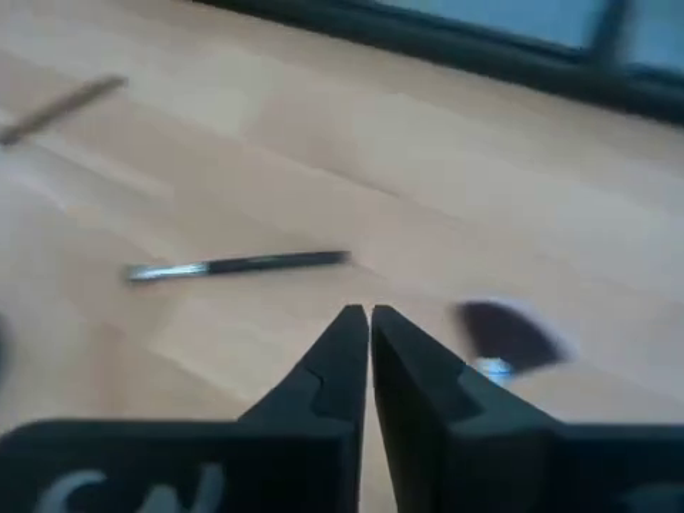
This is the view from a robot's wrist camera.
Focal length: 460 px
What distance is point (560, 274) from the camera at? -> Approx. 246 mm.
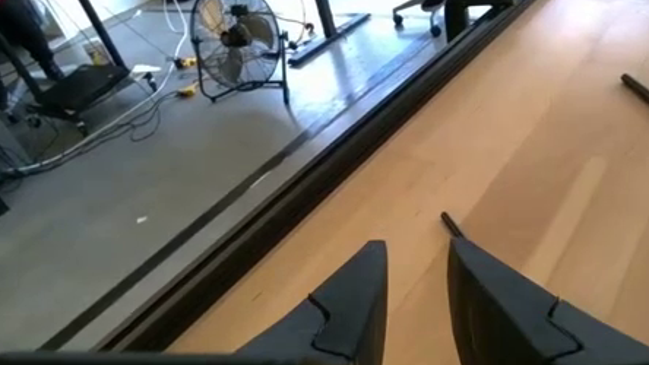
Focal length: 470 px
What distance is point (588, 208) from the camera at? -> Approx. 267 mm.
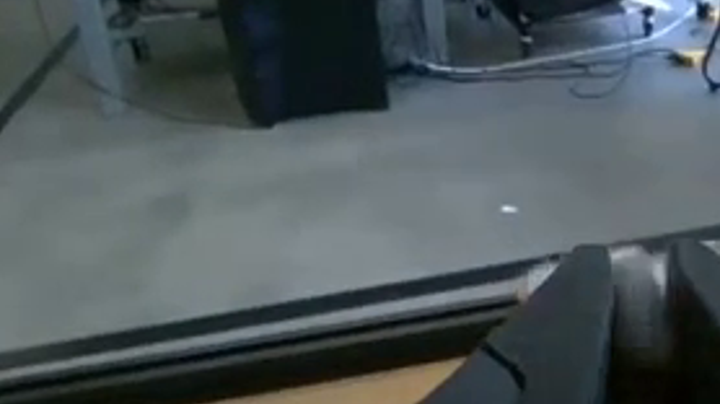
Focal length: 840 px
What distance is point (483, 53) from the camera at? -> Approx. 3585 mm.
